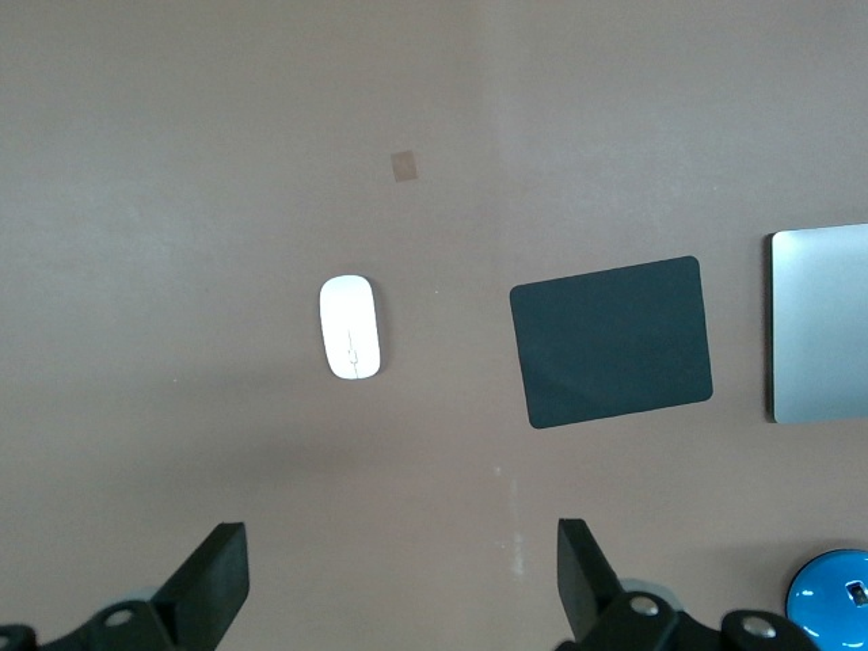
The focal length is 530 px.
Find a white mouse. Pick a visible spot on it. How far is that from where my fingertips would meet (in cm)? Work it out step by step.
Where the fingertips would meet: pixel (405, 530), depth ≈ 16.4 cm
White mouse: pixel (347, 315), depth ≈ 56.4 cm
Ahead = object depth - fingertip depth = 56.4 - 16.4 = 40.0 cm
Right of the fingertips ≈ -8.6 cm
Down from the fingertips ≈ -7.9 cm
Straight-line distance = sqrt(ahead^2 + right^2 + down^2) = sqrt(40.0^2 + (-8.6)^2 + (-7.9)^2) = 41.7 cm
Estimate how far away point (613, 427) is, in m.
0.586
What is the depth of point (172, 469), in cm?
59.8
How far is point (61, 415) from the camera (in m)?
0.591
